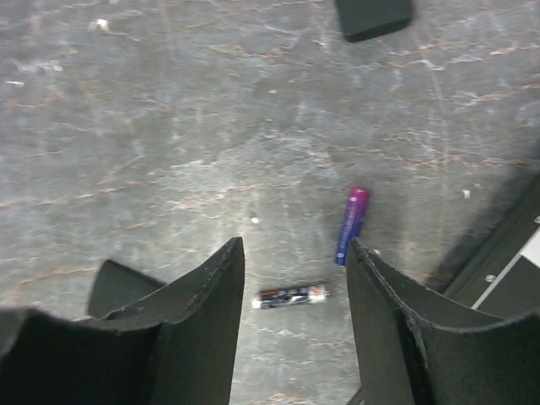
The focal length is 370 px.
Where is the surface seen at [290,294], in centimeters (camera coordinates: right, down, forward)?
(1.2, 5.3, 20.7)

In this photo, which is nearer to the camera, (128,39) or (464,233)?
(464,233)

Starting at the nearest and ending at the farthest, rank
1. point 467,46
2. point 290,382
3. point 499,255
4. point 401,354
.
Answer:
point 401,354
point 499,255
point 467,46
point 290,382

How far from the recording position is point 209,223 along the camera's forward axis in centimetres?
22.4

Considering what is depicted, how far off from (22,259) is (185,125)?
14.7cm

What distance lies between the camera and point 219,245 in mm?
222

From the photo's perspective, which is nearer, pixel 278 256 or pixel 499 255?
pixel 499 255

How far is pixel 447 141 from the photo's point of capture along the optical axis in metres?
0.188

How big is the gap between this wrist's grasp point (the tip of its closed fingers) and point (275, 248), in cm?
6.5

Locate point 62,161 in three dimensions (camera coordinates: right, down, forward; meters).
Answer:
(-0.136, -0.027, 0.250)

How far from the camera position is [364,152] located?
0.199 metres

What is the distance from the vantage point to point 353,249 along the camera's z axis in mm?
128

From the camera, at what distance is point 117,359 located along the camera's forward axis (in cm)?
5.0

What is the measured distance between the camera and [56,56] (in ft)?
0.820

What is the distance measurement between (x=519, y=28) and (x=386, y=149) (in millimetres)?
92

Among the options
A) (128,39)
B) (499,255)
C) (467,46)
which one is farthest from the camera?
(128,39)

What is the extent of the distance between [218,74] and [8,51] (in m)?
0.153

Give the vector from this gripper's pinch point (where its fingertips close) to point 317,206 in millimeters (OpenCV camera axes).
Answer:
(17, -15, 57)

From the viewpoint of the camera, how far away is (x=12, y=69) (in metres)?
0.259

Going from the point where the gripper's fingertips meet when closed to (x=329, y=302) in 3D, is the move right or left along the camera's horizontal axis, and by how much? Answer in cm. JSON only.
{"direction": "right", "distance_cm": 2.3}

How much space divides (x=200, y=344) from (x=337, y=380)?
15.1cm

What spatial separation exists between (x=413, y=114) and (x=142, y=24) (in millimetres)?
174

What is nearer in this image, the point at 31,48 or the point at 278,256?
the point at 278,256

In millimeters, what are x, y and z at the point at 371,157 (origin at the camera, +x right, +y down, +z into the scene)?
(57, -25, 198)

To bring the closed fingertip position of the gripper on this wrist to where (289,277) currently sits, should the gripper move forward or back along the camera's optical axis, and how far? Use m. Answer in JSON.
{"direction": "forward", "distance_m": 0.062}

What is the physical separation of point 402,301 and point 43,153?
25.6cm

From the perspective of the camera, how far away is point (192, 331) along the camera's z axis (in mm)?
76
